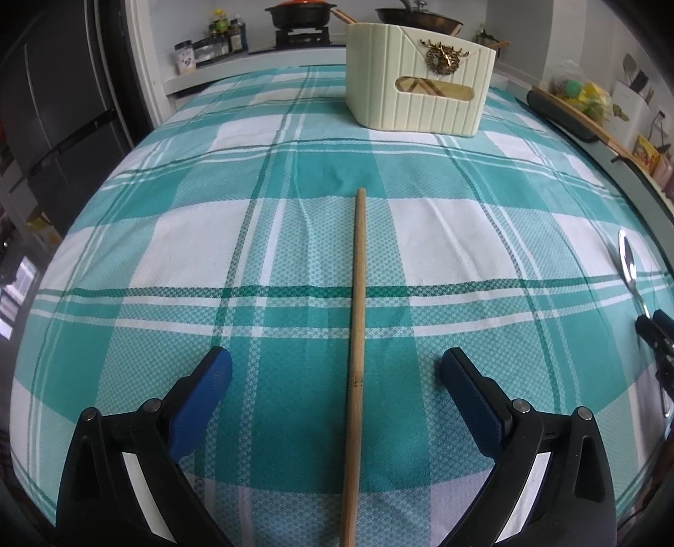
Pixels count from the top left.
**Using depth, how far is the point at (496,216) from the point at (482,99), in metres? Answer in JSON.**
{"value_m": 0.170}

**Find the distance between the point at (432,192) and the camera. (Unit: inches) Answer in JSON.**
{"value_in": 7.0}

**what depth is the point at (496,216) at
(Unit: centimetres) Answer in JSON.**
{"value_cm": 16.6}

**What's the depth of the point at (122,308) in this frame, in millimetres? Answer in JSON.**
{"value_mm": 123}

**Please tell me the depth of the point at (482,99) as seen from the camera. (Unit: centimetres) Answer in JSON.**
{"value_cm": 20.8}

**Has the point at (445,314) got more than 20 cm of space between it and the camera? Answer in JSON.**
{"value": false}

